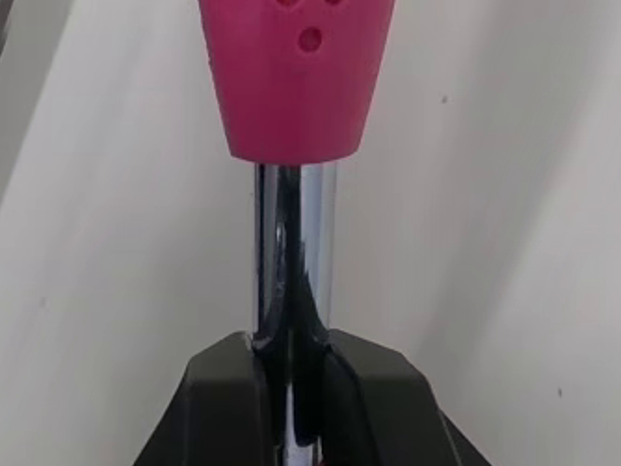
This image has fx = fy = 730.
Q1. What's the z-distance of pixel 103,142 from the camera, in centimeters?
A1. approx. 15.3 centimeters

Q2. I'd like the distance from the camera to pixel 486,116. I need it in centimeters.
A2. approx. 14.3 centimeters

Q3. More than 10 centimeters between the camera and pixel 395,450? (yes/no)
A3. no

